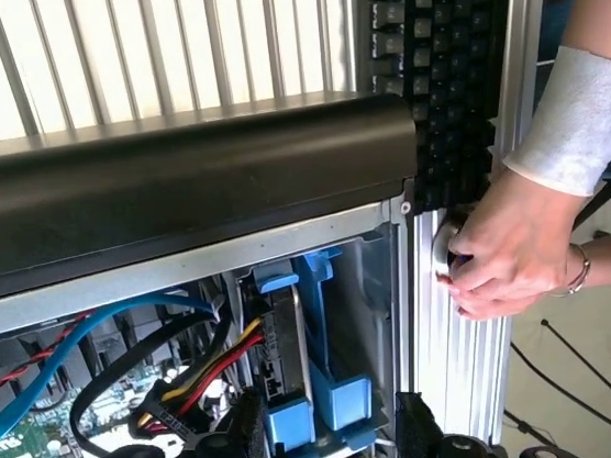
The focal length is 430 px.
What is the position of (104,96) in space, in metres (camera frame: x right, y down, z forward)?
(-0.126, -0.084, 0.269)

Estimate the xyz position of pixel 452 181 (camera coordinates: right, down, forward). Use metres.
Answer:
(0.123, -0.040, 0.367)

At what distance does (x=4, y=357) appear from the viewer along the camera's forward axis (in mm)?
195

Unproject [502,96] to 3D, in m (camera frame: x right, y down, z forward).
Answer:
(0.184, -0.124, 0.408)

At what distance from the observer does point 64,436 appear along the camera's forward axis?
300 mm

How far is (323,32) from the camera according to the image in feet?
1.041

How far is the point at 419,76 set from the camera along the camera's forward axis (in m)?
0.320

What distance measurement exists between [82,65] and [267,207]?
190mm

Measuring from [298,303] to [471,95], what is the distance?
0.824ft

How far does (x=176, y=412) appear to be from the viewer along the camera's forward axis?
0.460ft

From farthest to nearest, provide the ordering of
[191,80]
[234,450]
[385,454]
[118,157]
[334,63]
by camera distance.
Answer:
[334,63]
[191,80]
[385,454]
[118,157]
[234,450]

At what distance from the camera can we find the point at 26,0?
9.50 inches

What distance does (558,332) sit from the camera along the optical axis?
216.0cm

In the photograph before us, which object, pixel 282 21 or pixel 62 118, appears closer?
pixel 62 118

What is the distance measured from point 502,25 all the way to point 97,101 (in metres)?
0.304

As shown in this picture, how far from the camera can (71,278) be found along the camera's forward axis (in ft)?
0.431

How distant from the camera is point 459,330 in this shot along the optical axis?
48.2 cm

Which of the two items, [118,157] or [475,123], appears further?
[475,123]

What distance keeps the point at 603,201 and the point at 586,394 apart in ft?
4.245

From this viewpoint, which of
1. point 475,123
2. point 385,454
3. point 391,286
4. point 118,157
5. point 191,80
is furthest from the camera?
point 475,123

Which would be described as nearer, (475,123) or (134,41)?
(134,41)

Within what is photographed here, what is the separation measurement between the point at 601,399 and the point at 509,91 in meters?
2.890

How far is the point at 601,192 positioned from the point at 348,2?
6.280 ft
